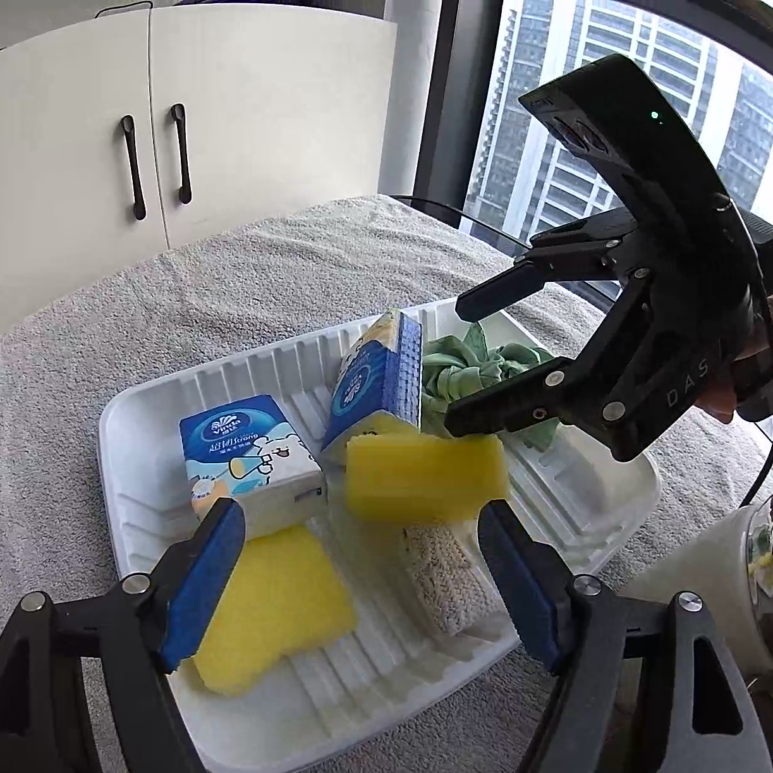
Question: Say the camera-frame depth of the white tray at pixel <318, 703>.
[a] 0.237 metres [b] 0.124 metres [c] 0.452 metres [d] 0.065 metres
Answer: [b]

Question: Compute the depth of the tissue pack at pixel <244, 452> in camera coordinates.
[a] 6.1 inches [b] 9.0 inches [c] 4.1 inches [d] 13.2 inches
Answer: [a]

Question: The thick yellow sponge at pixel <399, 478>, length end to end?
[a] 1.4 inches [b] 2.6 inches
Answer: [b]

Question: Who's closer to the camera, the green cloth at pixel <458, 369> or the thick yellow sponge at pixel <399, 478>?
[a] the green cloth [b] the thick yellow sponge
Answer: [b]

